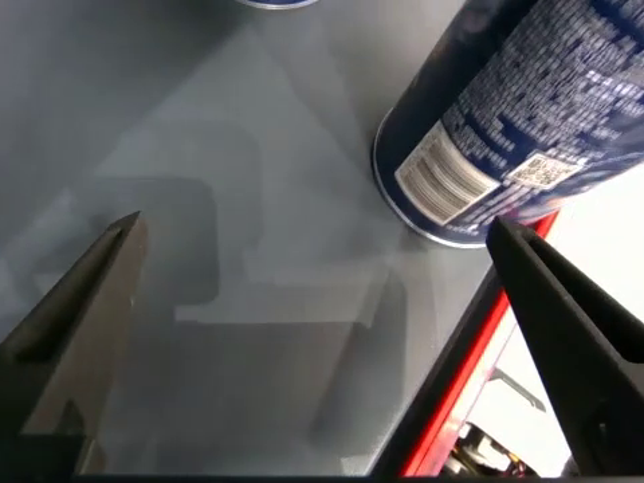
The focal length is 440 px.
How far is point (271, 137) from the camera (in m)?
0.17
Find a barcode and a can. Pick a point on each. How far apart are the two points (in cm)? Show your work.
Barcode: at (444, 185), depth ≈ 13.5 cm
Can: at (561, 87), depth ≈ 8.9 cm
Gap in the image plane ≈ 1.5 cm
Depth gap = 13.5 - 8.9 = 4.6 cm
Straight-line distance = sqrt(gap in the image plane^2 + depth gap^2) = sqrt(1.5^2 + 4.6^2) = 4.8 cm
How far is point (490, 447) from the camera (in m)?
0.15
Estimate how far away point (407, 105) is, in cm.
14.1
